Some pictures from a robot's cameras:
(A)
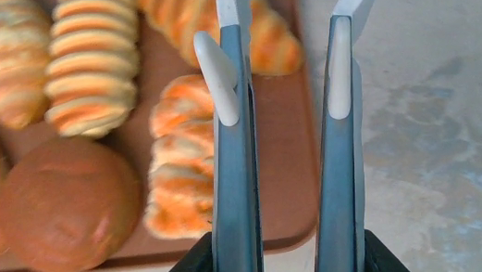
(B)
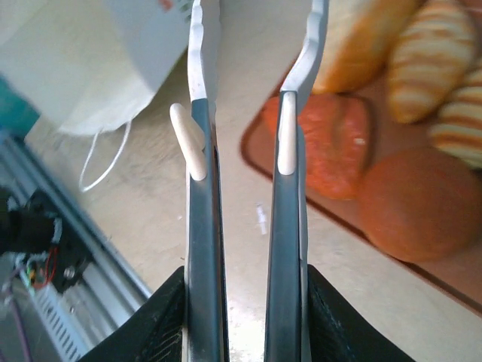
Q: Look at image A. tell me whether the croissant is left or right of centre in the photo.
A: Left.
